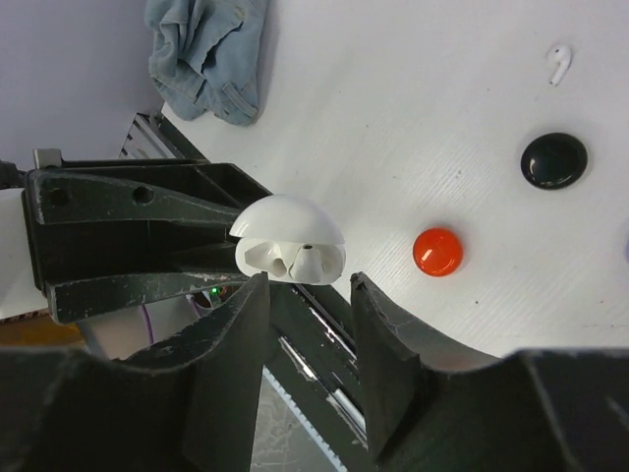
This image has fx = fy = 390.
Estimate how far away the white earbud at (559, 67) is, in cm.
33.0
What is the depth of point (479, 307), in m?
0.373
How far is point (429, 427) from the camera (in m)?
0.058
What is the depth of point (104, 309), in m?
0.179
